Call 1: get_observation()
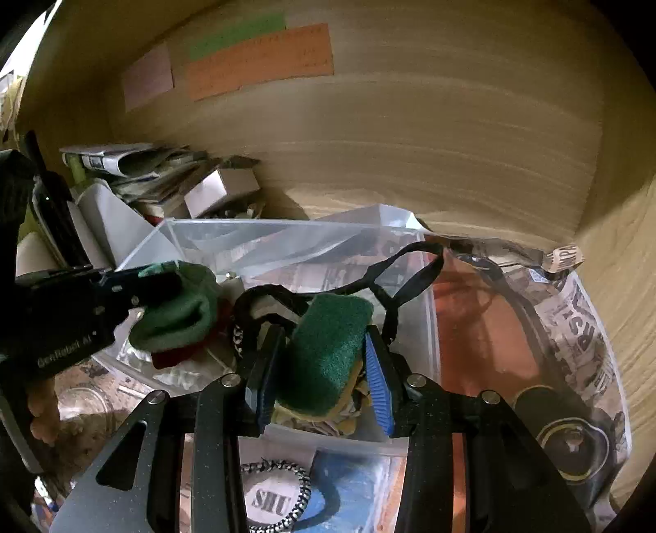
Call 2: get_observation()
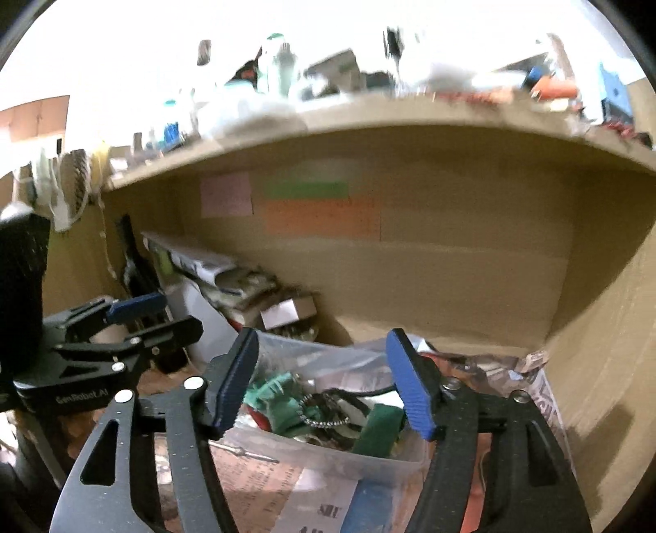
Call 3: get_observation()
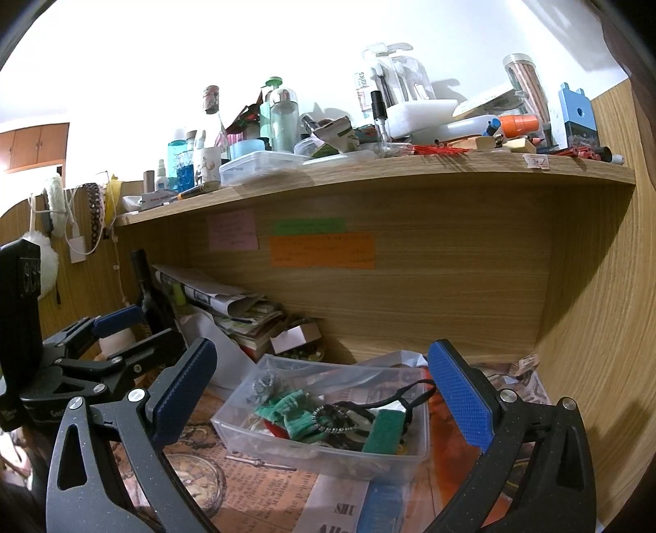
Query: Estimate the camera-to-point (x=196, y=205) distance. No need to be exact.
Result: 26 cm
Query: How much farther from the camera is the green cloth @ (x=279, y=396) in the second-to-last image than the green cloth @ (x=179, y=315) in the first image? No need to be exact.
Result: 12 cm
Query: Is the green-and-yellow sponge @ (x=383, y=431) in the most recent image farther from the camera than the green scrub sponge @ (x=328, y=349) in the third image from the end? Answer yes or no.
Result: yes
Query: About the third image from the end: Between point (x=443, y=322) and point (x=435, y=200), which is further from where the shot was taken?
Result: point (x=435, y=200)
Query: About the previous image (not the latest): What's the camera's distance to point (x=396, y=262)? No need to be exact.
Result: 37 cm
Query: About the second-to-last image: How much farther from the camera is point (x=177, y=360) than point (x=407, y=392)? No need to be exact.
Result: 30 cm
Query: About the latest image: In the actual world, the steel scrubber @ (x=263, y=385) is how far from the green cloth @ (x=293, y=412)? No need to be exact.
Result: 6 cm
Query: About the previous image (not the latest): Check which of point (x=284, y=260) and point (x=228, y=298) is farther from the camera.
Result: point (x=284, y=260)
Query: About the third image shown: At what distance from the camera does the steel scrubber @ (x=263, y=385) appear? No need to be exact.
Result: 32 cm
